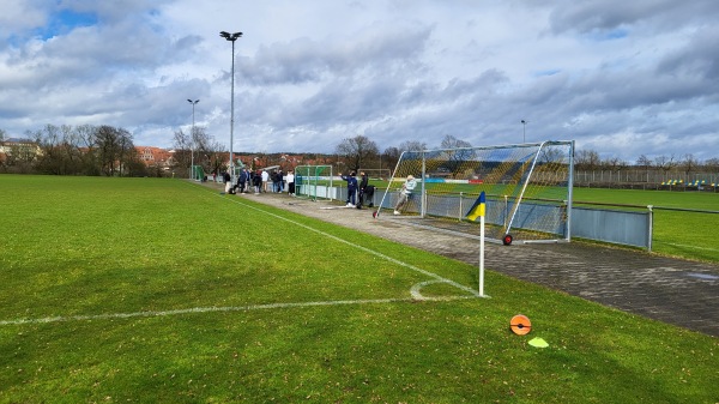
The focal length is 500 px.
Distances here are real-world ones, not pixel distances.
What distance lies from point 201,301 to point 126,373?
7.04ft

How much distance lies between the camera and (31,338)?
462cm

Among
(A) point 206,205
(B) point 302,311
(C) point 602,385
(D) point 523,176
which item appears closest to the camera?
(C) point 602,385

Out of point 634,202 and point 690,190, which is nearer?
point 634,202

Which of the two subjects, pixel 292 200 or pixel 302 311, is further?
pixel 292 200

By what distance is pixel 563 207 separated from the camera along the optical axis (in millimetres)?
12484

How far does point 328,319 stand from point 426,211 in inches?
533

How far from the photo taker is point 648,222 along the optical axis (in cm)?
1059

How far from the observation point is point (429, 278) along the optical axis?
7.64 metres

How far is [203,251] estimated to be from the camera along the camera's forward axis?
382 inches

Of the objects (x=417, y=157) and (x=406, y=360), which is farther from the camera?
(x=417, y=157)

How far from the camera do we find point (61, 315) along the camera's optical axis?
5344mm

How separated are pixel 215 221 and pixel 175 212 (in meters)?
3.54

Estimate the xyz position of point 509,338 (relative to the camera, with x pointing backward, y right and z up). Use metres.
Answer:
(-4.92, 1.48, -1.34)

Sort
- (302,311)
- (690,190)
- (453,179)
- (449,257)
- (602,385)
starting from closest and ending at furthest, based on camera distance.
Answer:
(602,385) → (302,311) → (449,257) → (453,179) → (690,190)

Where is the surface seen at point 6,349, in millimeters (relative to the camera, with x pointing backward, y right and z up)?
(-4367, -3076, -1285)

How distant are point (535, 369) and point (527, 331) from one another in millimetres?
863

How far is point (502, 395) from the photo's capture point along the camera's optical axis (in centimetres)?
370

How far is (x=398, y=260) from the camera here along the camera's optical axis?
9.16 meters

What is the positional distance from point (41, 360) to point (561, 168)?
11.6m

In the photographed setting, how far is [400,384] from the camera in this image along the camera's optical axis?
3828 millimetres

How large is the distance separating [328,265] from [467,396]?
5.01 metres

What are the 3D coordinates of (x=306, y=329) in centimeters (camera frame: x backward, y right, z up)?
(-504, -54, -128)
